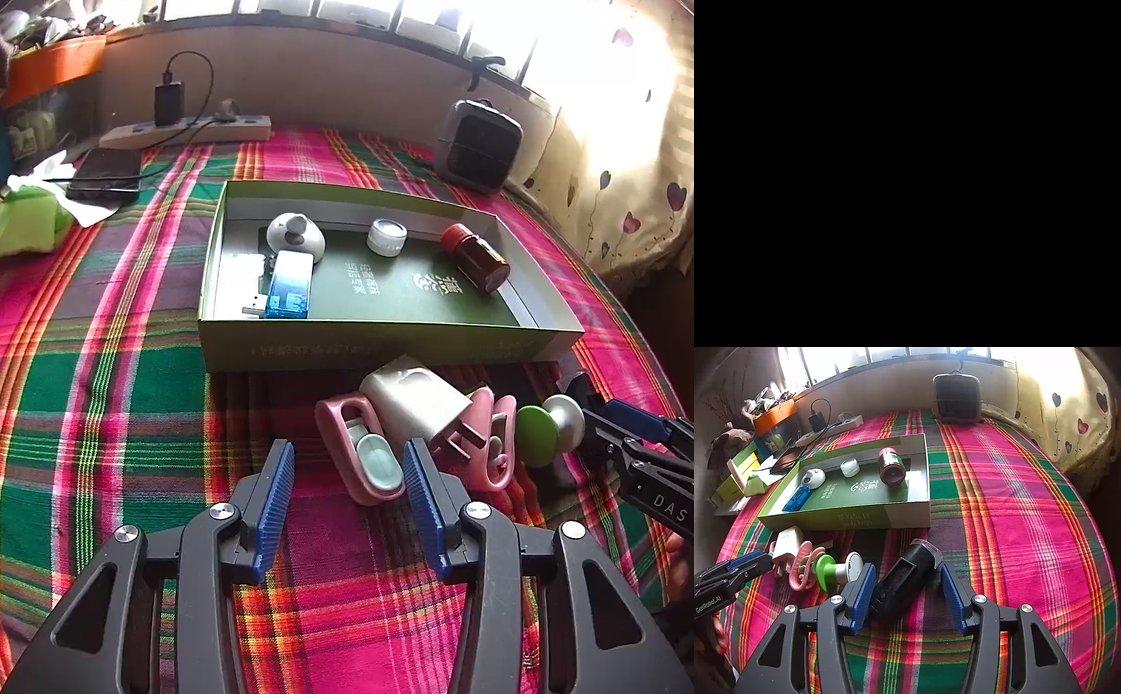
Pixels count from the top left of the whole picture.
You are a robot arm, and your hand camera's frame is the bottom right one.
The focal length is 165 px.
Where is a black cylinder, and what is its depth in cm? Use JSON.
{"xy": [904, 579], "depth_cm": 10.8}
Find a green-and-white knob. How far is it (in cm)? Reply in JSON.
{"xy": [835, 570], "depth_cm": 11.4}
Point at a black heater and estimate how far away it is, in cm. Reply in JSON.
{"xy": [957, 398], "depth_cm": 27.8}
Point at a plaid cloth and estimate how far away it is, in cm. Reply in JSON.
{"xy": [1014, 507], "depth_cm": 15.5}
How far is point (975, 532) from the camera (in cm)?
14.5
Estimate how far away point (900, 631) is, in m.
0.104
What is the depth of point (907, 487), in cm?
19.6
